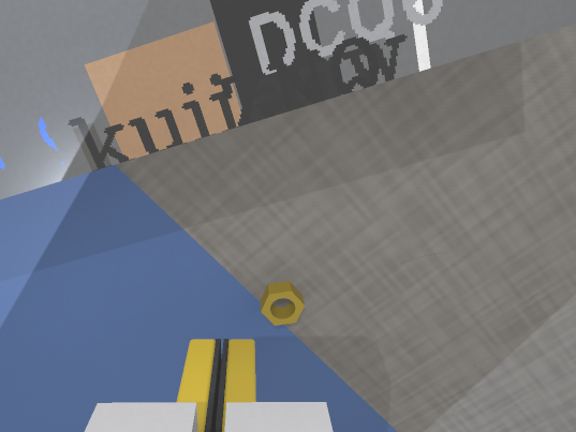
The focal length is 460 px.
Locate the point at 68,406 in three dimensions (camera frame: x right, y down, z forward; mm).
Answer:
(-64, 56, 128)

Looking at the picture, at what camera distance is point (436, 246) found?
11.8 cm

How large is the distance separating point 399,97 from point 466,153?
21 mm

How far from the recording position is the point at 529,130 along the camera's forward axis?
0.108 metres

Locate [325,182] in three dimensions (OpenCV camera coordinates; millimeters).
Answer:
(8, -8, 108)

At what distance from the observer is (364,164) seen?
0.352ft

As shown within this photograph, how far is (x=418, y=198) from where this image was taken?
11.2 centimetres

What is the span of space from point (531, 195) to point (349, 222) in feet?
0.141

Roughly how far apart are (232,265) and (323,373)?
0.144 feet

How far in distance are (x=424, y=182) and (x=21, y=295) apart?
4.08 inches

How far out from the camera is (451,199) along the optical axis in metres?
0.113

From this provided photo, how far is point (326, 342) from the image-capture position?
127mm

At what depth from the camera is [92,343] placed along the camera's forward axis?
120 millimetres

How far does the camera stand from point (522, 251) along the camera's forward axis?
121 millimetres
